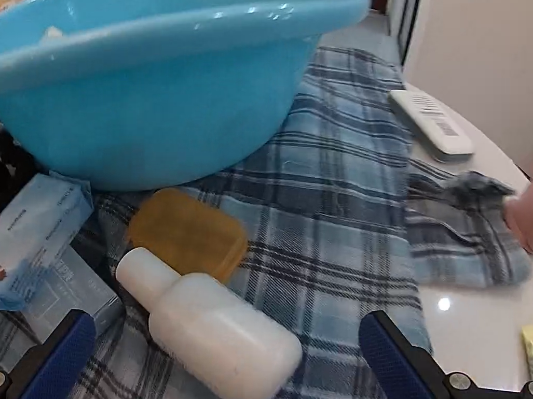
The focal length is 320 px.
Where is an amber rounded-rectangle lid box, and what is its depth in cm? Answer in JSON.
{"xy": [189, 233], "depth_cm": 16.3}
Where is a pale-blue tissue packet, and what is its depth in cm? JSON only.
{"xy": [30, 244], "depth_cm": 13.4}
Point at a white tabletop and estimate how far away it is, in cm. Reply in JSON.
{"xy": [487, 311], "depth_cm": 14.2}
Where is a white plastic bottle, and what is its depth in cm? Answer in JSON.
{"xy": [212, 332], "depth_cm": 11.3}
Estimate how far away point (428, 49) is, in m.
1.002
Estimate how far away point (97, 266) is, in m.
0.167
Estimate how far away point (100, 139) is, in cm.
13.9
